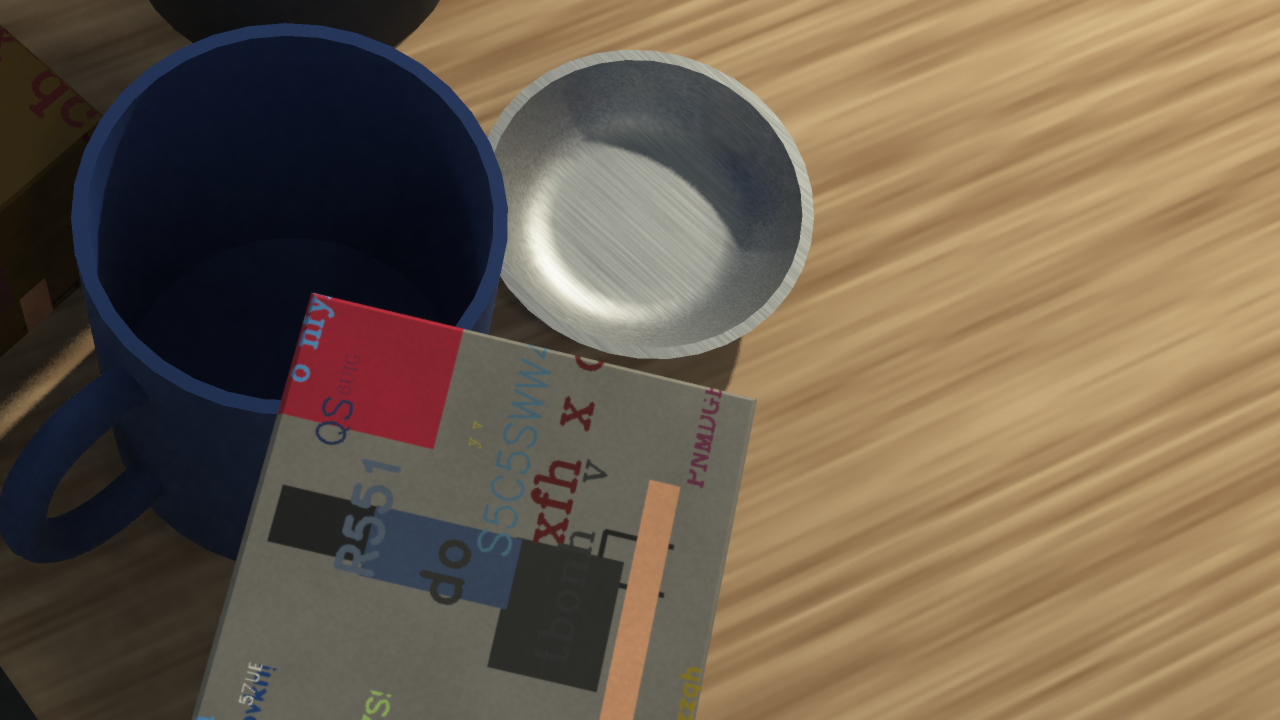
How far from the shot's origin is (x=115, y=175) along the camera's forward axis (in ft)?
1.601

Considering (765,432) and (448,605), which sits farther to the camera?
(765,432)

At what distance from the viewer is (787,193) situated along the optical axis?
1.937 feet

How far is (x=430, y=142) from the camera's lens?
1.659 ft

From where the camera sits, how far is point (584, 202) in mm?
593

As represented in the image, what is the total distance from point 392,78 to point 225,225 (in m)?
0.088

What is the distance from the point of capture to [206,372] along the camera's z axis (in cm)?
56.2

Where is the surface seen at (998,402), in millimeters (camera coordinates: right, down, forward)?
(92, 11, 592)

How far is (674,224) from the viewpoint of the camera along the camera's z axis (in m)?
0.594

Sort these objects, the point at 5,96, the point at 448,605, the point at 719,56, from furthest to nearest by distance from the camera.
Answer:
the point at 719,56, the point at 5,96, the point at 448,605

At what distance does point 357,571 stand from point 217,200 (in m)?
0.238

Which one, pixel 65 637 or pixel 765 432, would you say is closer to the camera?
pixel 65 637

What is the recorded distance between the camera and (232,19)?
0.578 m

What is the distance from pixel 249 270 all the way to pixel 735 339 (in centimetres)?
12.1

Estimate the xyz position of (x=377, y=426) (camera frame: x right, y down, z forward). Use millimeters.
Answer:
(-38, 10, 335)

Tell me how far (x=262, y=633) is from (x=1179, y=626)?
1.040ft

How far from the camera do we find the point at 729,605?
562 millimetres
